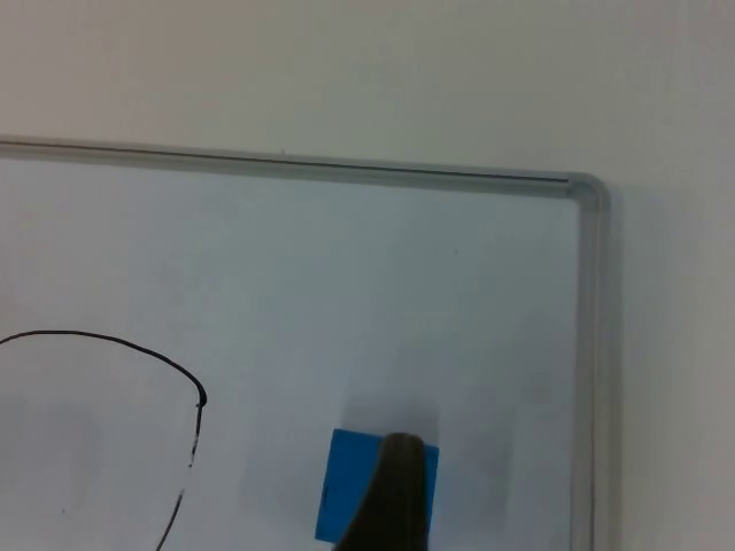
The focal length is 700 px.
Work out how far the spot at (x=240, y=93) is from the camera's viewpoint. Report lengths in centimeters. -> That's 47.1 cm.
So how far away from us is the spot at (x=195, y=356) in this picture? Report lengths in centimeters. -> It's 40.2 cm away.
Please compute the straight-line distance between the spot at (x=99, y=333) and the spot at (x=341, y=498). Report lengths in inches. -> Estimated: 7.3 in.
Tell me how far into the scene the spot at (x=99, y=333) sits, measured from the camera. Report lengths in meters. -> It's 0.412 m away.
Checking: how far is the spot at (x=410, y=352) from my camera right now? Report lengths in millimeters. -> The depth is 392 mm.
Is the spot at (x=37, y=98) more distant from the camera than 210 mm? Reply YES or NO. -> YES.
